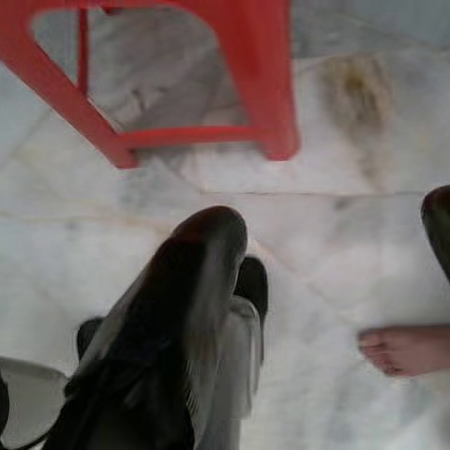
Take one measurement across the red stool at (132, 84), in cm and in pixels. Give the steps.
Actual span ≈ 27.5 cm
Edge pixels: (28, 84), (291, 84)
Span in the image = 291 − 28 = 263 px
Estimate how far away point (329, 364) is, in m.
0.65
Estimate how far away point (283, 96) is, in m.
0.44
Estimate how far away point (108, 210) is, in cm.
66.7
